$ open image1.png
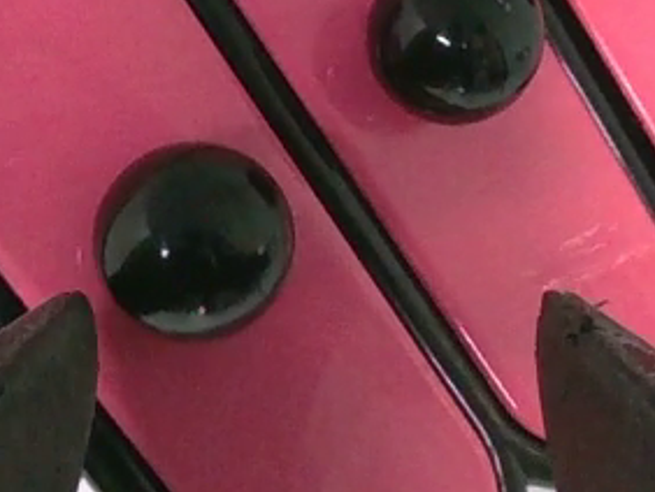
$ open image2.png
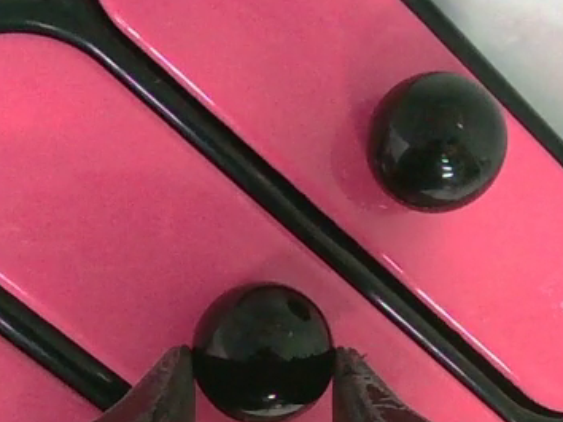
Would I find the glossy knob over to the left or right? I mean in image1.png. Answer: left
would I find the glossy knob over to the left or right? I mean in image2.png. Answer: right
